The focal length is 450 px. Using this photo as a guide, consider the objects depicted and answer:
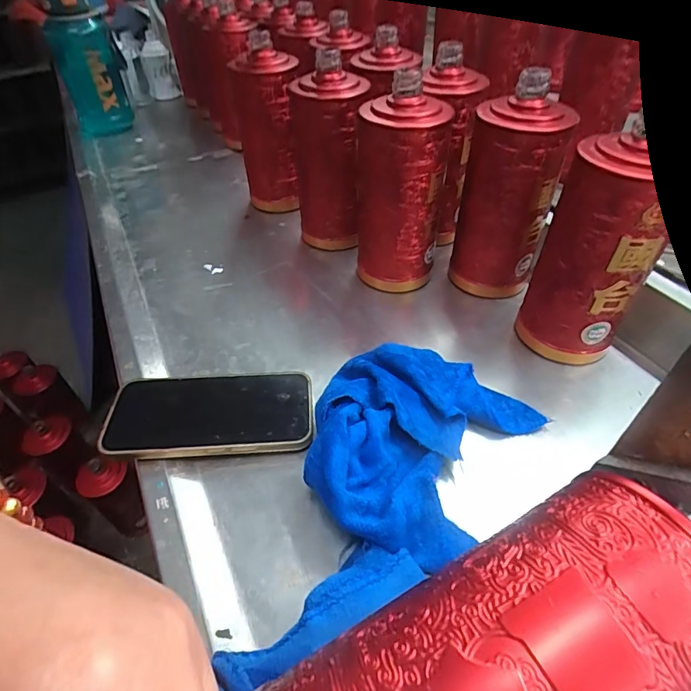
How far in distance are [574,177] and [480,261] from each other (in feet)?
0.454

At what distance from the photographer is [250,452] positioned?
0.338 metres

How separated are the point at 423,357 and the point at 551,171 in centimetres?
20.8

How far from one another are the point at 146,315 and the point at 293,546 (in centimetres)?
29.4

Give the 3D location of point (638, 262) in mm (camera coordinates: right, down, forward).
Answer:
(223, -63, 342)

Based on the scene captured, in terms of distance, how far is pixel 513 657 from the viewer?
137 millimetres

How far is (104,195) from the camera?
679 mm

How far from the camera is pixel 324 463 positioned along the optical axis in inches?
11.42

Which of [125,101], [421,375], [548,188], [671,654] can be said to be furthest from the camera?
[125,101]

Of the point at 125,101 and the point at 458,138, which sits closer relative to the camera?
the point at 458,138

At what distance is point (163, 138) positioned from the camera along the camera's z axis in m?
1.054

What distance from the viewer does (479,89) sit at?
0.479 m

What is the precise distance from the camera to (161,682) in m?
0.095

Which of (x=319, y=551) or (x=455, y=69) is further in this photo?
(x=455, y=69)

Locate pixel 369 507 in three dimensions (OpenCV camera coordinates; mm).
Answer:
(15, 103, 286)

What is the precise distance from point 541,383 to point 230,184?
1.852 ft

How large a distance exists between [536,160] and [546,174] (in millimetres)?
22

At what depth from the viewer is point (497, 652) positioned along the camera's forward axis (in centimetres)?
13.9

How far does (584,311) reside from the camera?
0.374 meters

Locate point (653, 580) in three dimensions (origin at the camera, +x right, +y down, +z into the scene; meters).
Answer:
(0.098, 0.075, 0.143)

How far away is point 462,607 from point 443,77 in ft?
1.652

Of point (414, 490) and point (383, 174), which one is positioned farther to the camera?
point (383, 174)

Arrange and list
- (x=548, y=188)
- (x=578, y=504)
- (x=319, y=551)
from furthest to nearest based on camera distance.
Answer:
(x=548, y=188) → (x=319, y=551) → (x=578, y=504)
